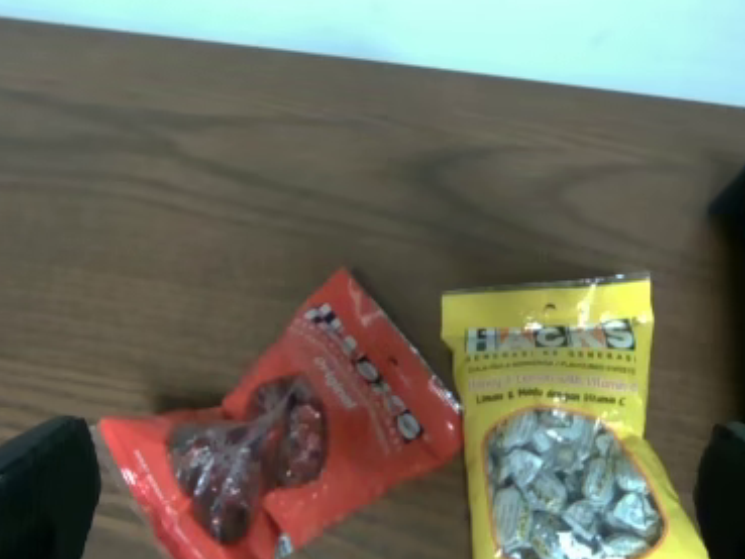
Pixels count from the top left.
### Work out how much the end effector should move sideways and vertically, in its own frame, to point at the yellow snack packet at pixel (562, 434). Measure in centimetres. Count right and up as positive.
(+8.4, -16.2)

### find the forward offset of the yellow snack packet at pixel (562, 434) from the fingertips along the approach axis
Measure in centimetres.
17.2

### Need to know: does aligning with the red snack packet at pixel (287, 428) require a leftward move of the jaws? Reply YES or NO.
YES

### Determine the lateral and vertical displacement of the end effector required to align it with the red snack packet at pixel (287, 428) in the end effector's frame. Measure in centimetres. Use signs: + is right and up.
(-4.9, -15.1)

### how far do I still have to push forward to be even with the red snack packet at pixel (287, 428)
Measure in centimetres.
16.4

